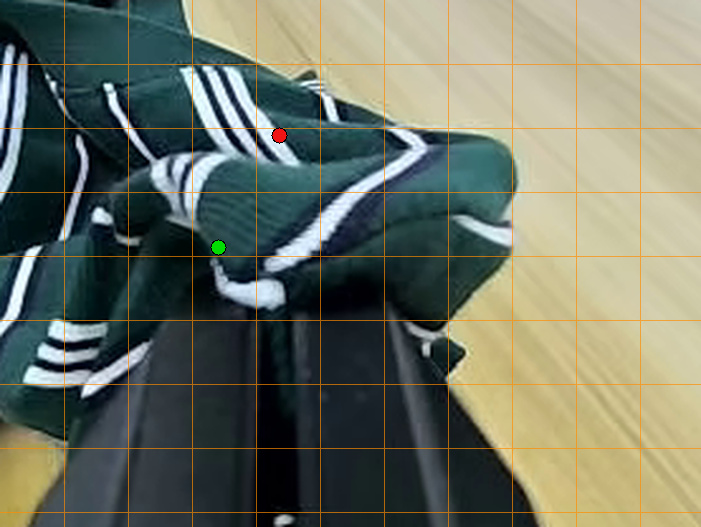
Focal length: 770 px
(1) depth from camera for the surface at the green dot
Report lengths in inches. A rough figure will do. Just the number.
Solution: 3
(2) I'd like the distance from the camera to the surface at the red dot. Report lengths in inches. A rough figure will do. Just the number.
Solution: 4
